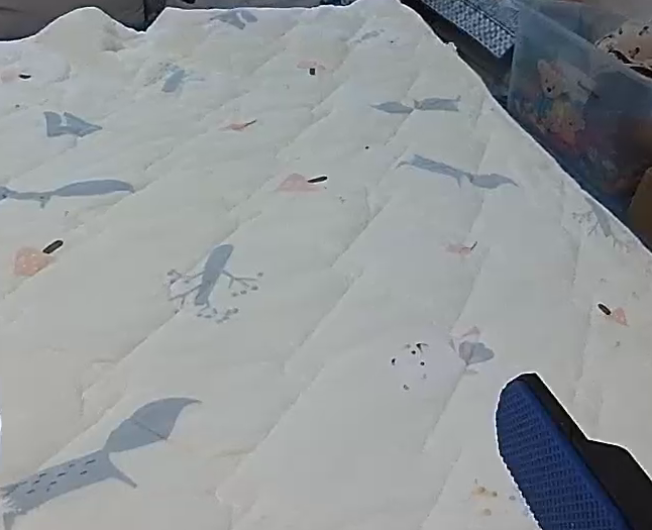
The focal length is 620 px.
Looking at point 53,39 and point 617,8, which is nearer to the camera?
point 53,39

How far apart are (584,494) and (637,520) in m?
0.012

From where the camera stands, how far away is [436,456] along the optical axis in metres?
0.263

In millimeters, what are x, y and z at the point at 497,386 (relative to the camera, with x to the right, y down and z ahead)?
(86, 61, 301)

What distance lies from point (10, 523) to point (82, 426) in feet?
0.181

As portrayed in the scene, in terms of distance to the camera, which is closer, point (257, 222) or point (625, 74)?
point (257, 222)

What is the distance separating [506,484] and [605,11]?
1.350m

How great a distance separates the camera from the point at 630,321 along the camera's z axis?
13.85 inches

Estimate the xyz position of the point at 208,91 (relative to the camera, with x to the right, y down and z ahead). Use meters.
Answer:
(-0.097, -0.145, 0.499)

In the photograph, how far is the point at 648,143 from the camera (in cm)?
101.5

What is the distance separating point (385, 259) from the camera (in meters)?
0.365

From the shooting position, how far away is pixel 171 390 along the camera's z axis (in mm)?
269

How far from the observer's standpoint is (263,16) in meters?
0.621

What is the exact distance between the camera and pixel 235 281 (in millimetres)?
331

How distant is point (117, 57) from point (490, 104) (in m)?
0.350

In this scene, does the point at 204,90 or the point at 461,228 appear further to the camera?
the point at 204,90

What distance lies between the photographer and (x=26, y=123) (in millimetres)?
422

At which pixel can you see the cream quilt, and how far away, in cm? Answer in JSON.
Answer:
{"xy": [203, 228], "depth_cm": 36.1}
